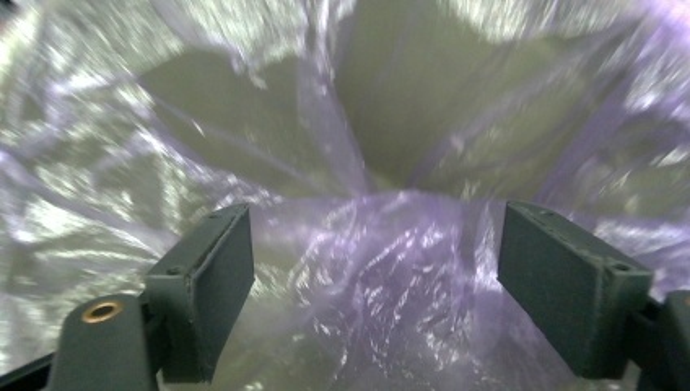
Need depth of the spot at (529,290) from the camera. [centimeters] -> The depth is 8.6 cm.
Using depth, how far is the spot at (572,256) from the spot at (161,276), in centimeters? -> Straight line: 8.0 cm.
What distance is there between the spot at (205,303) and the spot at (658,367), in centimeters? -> It comes to 8.0 cm.
